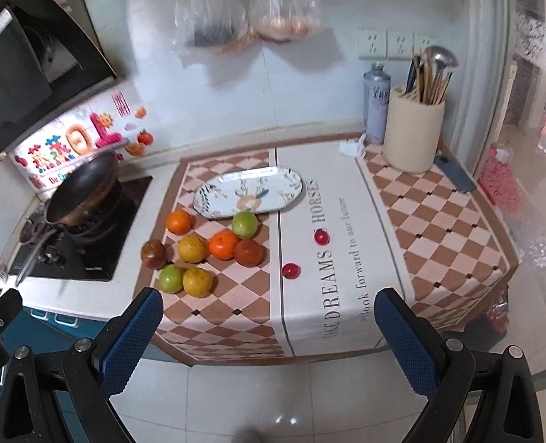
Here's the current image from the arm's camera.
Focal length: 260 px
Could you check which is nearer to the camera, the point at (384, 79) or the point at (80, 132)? The point at (384, 79), it seems.
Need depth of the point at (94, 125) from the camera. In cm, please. It's roughly 70.1 cm from the lens.
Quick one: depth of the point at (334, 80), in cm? Maybe 65.5 cm.
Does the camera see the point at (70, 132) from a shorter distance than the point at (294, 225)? No
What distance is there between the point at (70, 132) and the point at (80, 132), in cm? It comes to 5.2 cm.
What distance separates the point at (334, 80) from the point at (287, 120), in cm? About 19.7 cm, straight-line.
